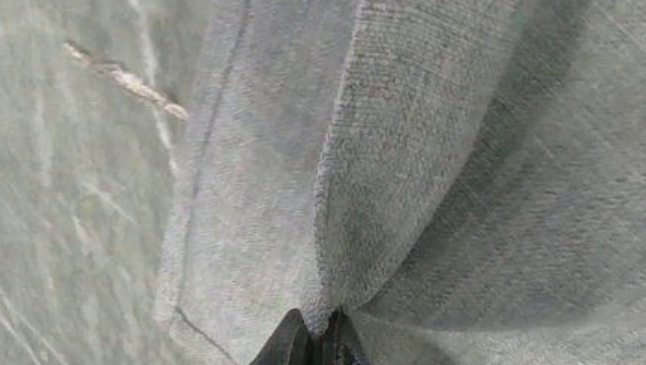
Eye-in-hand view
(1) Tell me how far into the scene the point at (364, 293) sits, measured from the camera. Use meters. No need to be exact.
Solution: 0.16 meters
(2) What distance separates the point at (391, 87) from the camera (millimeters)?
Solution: 133 millimeters
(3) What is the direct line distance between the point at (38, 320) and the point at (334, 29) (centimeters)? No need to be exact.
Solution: 24 centimeters
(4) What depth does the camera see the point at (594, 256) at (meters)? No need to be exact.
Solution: 0.13 meters
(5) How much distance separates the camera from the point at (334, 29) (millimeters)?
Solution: 161 millimeters
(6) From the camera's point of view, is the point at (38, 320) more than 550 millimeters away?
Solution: no
